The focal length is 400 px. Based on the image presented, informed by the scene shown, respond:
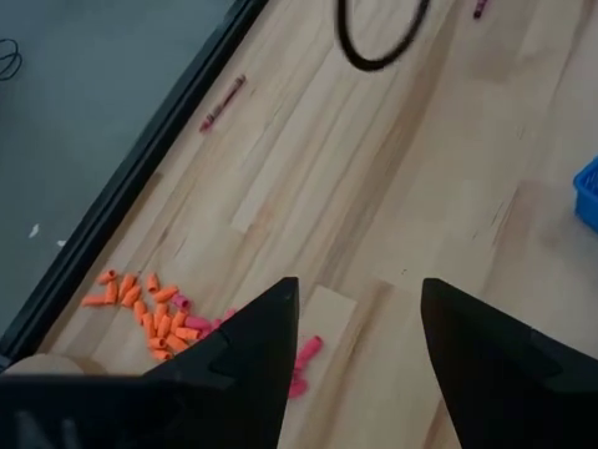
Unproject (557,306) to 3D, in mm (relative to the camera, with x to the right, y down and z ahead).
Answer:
(206, 65, 306)

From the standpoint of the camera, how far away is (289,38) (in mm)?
525

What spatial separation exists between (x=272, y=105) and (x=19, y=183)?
1902 millimetres

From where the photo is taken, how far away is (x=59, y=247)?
1687 millimetres

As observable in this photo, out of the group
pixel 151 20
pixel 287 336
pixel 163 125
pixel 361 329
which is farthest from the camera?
pixel 151 20

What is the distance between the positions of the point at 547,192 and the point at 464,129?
0.101 metres

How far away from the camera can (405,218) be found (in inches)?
14.80

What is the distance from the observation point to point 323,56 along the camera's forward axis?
49.4cm

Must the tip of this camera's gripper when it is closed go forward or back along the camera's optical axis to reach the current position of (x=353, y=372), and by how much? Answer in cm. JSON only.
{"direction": "forward", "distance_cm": 22.7}

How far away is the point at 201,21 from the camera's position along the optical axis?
2.032m

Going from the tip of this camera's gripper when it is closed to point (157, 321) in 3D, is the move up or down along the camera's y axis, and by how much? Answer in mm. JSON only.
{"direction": "down", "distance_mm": 74}

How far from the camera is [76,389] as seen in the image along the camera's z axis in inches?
1.39

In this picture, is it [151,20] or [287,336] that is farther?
[151,20]

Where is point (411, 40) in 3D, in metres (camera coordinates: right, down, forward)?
(0.131, -0.214, 0.460)

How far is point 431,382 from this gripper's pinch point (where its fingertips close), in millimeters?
247

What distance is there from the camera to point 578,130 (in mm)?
357

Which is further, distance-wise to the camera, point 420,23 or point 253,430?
point 420,23

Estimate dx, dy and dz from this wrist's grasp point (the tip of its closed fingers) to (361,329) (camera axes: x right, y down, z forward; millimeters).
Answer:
(37, 71, 239)

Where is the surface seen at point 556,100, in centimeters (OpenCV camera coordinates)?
(25.2, -12.2, 37.6)

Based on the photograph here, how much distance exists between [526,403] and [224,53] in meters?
0.556

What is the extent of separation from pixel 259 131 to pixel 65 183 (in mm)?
1670

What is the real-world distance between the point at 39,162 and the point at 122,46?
720 mm

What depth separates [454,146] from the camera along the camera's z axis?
39.0 centimetres

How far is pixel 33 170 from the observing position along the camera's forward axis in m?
1.936

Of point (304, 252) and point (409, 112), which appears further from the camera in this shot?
point (409, 112)

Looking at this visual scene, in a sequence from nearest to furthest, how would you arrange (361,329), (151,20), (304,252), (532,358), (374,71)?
(532,358) → (361,329) → (304,252) → (374,71) → (151,20)

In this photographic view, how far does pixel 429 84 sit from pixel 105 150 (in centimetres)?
173.6
